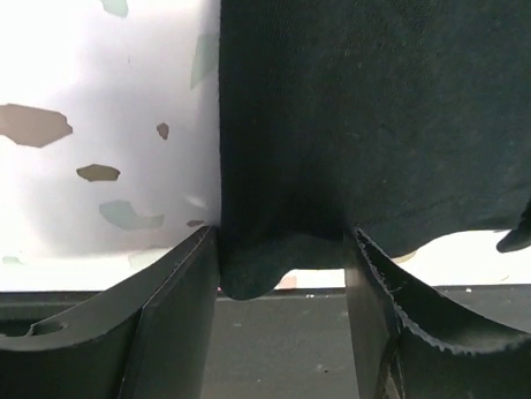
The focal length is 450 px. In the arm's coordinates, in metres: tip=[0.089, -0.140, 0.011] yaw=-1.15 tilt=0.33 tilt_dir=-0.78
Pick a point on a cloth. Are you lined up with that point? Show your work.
Cloth: at (412, 54)
Spot straight below the gripper: (279, 235)
Error right in the image ≈ 0.039 m
Error up in the image ≈ 0.058 m
Image right, in the arm's axes = (cos(yaw), sin(yaw)) = (cos(-1.15), sin(-1.15)) = (0.408, -0.913)
Image up, in the arm's axes = (-sin(yaw), cos(yaw)) = (0.913, 0.408)
Move = error right × image right + error up × image up = 0.039 × (0.408, -0.913) + 0.058 × (0.913, 0.408) = (0.069, -0.012) m
Target = tip + move = (0.089, -0.140) + (0.069, -0.012) = (0.158, -0.152) m
Length of the move = √(0.069² + (-0.012)²) = 0.070 m
Lined up (within 0.02 m)? 0.070 ≥ 0.02, so no
